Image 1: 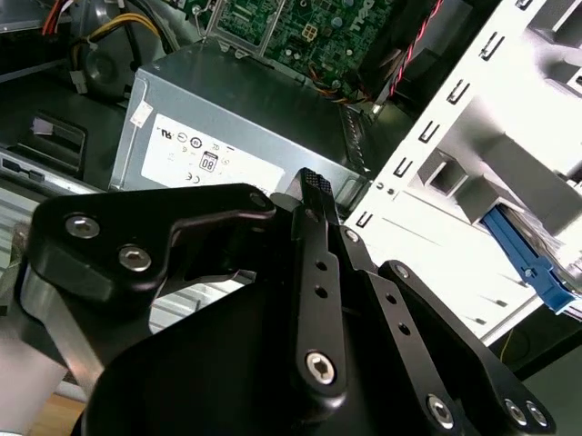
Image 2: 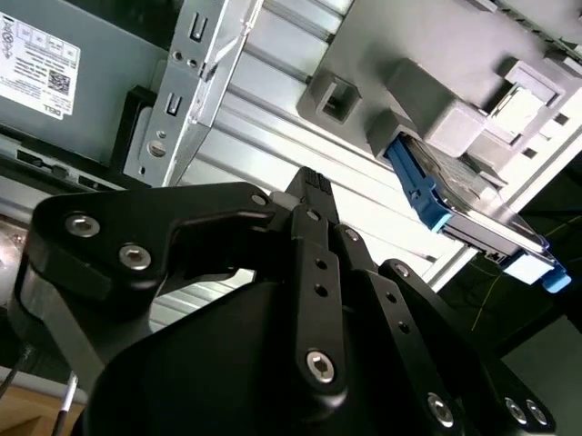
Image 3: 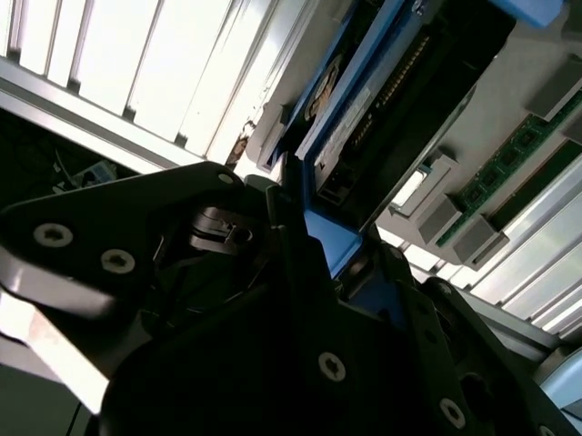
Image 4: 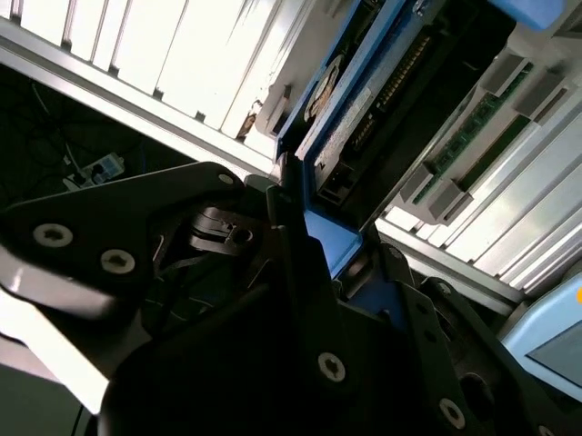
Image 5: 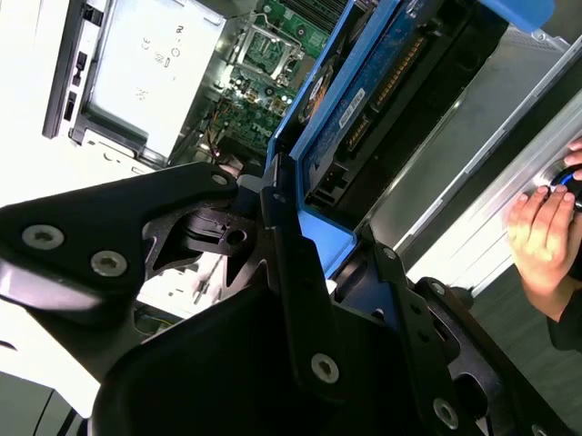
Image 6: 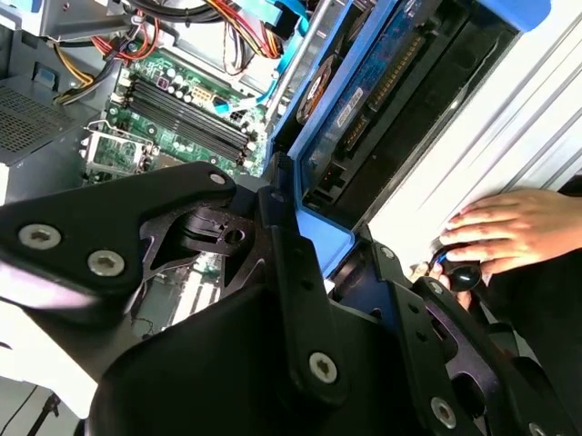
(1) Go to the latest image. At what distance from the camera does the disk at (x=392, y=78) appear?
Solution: ~119 millimeters
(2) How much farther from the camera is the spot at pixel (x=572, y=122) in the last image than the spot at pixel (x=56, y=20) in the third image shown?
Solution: 179 millimeters
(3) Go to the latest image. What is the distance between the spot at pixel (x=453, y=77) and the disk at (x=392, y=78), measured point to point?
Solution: ~19 millimeters
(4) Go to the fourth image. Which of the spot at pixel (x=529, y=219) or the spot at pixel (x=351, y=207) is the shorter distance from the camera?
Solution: the spot at pixel (x=351, y=207)
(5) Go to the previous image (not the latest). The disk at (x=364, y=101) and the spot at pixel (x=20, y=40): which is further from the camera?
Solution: the spot at pixel (x=20, y=40)
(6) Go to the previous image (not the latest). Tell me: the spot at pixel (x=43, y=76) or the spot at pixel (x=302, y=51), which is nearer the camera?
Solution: the spot at pixel (x=43, y=76)
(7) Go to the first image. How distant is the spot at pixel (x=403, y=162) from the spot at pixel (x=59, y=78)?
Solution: ~318 millimeters
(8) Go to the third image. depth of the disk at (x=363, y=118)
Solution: ~126 millimeters
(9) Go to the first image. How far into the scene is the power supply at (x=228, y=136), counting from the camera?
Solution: ~203 millimeters
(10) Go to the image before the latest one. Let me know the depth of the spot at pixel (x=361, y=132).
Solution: ~126 millimeters
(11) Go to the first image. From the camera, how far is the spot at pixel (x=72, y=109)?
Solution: ~309 millimeters
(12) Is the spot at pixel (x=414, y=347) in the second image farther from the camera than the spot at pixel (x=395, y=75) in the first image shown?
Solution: no
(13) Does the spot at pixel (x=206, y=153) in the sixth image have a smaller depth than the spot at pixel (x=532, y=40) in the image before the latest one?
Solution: no
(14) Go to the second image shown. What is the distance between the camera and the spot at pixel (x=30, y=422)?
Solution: ~959 millimeters
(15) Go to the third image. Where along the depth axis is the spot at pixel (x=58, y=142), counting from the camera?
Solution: ~1140 millimeters
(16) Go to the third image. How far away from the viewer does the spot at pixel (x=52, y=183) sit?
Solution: ~1210 millimeters
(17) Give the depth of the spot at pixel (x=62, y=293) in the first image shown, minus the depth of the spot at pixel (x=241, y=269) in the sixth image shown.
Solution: -38 millimeters
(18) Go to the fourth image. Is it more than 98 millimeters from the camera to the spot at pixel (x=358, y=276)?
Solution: yes
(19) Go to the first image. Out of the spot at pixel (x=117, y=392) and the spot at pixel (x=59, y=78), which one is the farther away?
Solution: the spot at pixel (x=59, y=78)
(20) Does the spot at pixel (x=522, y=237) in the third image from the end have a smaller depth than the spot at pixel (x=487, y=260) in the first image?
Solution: yes
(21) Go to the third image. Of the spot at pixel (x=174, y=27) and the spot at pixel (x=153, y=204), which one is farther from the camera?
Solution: the spot at pixel (x=174, y=27)
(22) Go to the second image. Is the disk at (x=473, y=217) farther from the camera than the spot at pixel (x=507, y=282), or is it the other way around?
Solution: the spot at pixel (x=507, y=282)
